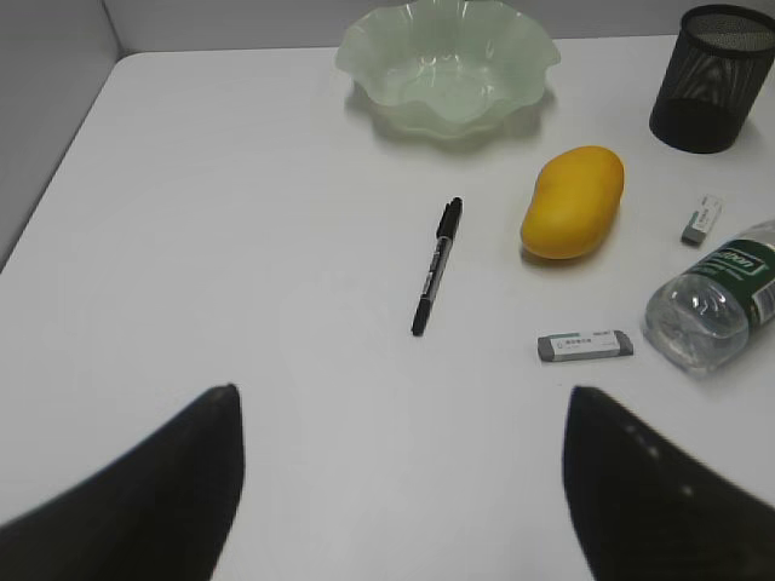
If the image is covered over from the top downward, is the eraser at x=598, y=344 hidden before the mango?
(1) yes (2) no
(2)

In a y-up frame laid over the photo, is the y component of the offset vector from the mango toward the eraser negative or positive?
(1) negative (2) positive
(1)

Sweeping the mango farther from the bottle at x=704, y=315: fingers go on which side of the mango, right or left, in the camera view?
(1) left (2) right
(2)

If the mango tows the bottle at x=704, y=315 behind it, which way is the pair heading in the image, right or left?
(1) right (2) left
(2)

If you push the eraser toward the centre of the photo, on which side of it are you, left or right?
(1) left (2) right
(2)

